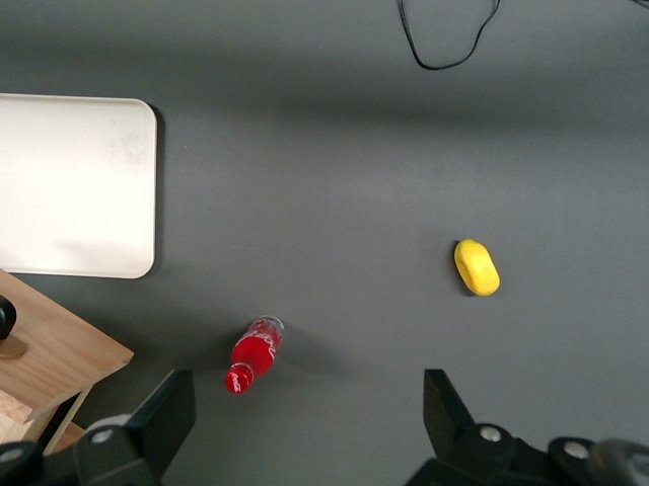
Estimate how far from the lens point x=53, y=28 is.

0.577 m.

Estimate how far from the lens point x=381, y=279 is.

0.597 m.

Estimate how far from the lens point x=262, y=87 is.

0.580 m.

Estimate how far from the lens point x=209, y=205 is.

0.593 m.

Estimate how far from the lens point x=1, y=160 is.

0.592 m.

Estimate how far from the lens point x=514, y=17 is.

0.570 m.

